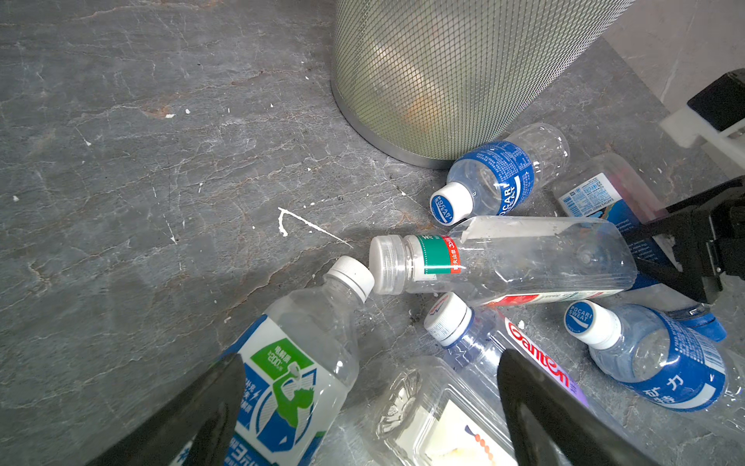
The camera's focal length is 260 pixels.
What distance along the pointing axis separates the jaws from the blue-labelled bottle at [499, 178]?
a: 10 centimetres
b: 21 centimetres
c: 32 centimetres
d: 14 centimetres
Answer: d
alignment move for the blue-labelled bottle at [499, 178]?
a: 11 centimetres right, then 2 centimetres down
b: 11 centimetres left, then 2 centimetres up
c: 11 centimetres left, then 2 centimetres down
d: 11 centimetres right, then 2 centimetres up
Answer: d
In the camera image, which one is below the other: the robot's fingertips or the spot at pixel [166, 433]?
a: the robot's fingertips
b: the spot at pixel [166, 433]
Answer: b
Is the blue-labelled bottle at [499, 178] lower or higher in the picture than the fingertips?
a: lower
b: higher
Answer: b
